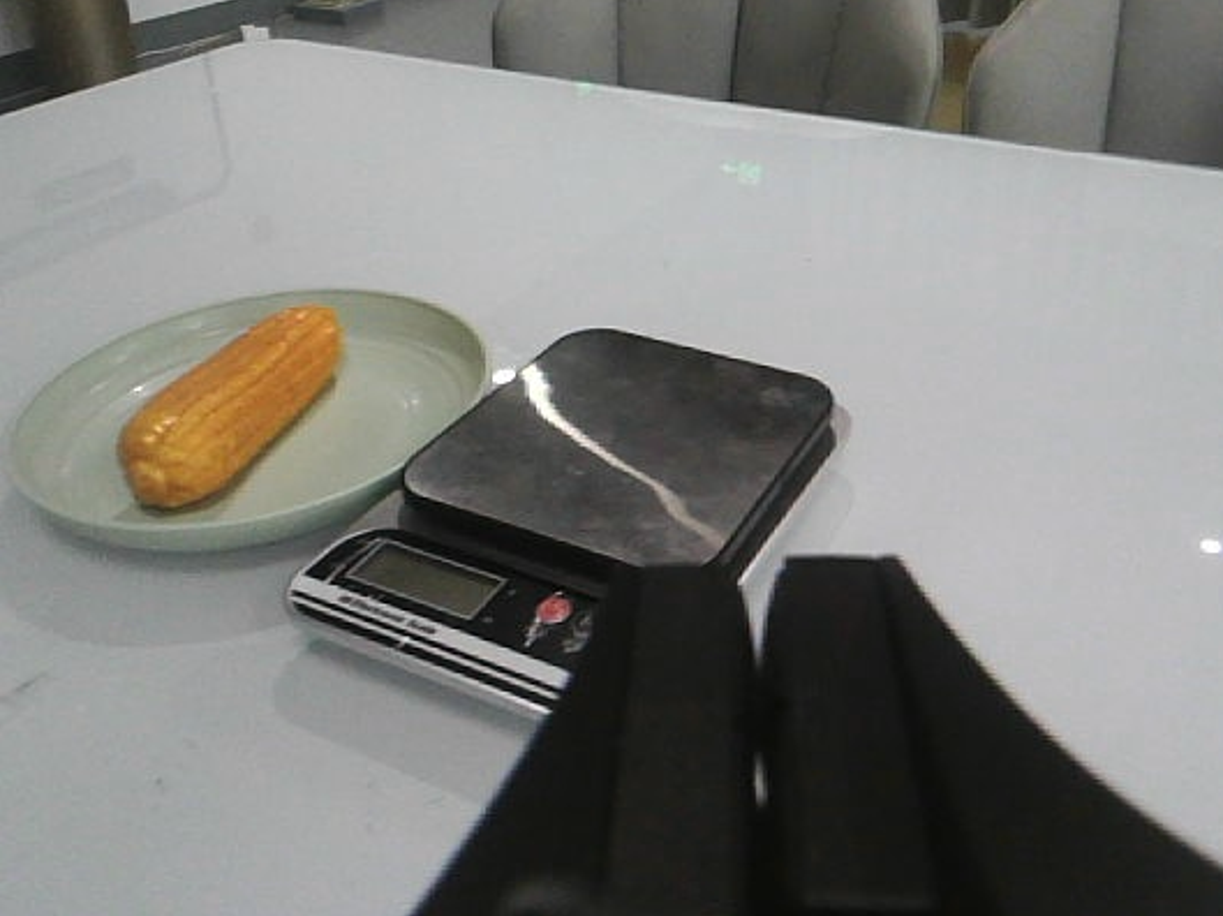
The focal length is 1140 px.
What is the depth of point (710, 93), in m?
1.284
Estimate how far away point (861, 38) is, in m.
1.141
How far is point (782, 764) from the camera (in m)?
0.085
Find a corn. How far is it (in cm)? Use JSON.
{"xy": [206, 426], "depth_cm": 46.0}
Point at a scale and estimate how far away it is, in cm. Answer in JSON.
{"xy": [632, 449], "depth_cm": 44.7}
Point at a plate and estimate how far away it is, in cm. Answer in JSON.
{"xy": [410, 373], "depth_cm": 55.4}
